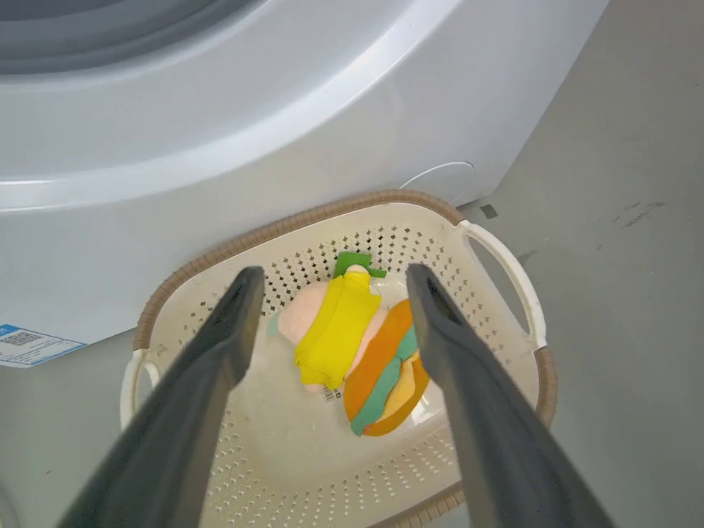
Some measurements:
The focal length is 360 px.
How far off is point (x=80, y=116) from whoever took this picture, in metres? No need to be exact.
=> 0.19 m
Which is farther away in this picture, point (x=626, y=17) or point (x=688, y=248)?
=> point (x=626, y=17)
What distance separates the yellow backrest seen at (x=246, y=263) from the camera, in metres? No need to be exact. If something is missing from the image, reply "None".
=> None
